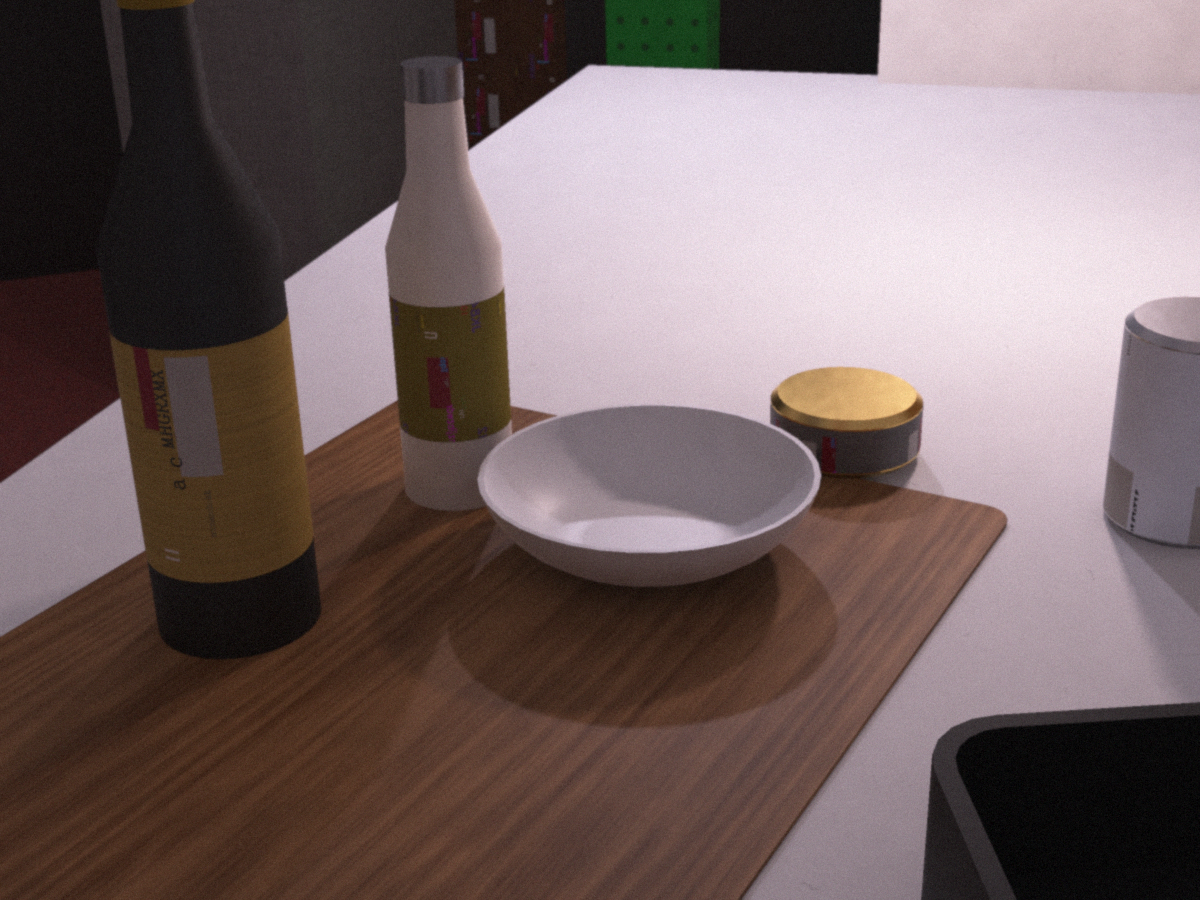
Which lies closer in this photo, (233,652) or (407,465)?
(233,652)

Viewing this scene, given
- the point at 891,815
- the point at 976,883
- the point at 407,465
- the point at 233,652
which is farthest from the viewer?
the point at 407,465

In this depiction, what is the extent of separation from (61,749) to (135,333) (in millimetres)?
175

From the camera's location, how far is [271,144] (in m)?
2.507

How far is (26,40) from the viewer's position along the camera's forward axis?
3.308 metres

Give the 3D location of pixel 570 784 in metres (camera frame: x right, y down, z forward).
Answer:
(-0.012, 0.133, 0.635)

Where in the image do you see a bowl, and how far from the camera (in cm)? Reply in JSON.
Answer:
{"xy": [649, 491], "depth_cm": 85.6}

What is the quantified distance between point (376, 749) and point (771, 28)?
11.205ft

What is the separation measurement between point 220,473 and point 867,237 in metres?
0.723

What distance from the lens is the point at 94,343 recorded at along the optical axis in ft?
10.238

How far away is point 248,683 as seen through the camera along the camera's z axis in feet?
2.320

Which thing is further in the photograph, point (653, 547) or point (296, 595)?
point (653, 547)

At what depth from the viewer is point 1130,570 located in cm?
78.4

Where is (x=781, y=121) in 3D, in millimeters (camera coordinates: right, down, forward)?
(185, -336, 1637)

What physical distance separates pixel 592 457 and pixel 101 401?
85.86 inches

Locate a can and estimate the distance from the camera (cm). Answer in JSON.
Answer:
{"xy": [851, 419], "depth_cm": 86.4}

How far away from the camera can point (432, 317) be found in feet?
2.653

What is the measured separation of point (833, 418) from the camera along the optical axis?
2.840 ft

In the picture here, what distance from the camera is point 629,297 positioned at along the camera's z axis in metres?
1.163
